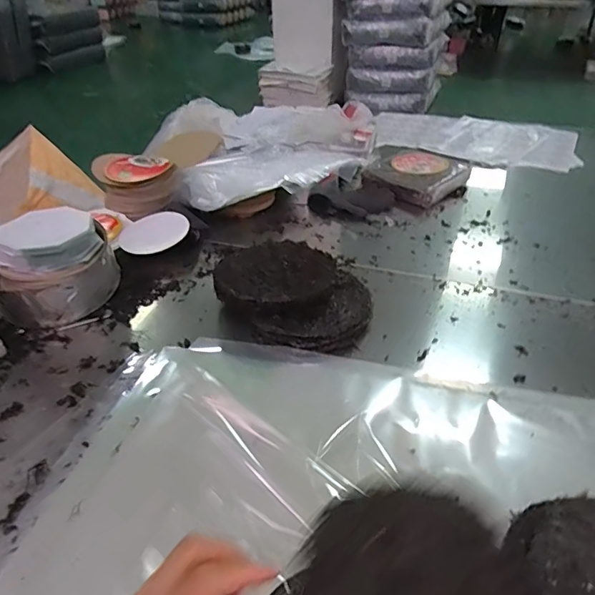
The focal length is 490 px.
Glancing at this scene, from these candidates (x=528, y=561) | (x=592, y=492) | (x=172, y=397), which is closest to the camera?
(x=528, y=561)

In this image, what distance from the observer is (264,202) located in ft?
3.53

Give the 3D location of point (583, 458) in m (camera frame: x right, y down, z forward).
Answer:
(0.332, 0.186, 0.567)

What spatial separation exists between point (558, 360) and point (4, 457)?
0.76 meters

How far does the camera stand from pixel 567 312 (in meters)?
0.81

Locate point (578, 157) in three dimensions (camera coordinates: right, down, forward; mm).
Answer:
(755, -376, 1317)

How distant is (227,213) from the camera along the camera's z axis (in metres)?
1.05

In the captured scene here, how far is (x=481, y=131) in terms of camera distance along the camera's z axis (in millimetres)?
1493

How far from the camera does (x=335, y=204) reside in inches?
43.16

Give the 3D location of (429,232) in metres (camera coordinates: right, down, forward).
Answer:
(0.276, -0.137, 1.025)

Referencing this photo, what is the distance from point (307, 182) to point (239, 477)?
714 millimetres

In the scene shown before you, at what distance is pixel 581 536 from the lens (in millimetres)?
475

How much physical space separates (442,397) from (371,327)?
0.564 feet

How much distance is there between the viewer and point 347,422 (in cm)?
60.7

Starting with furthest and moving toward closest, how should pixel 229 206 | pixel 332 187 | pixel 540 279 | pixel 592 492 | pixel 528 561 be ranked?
pixel 332 187, pixel 229 206, pixel 540 279, pixel 592 492, pixel 528 561

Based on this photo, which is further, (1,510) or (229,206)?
(229,206)

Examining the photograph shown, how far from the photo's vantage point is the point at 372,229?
1.04m

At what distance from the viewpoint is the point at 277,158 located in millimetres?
1195

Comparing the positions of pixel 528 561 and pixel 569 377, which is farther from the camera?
pixel 569 377

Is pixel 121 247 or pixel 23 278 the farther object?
pixel 121 247

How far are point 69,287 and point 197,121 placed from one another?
1.18 meters

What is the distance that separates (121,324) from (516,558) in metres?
0.63

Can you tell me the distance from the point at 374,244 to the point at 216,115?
106.8cm
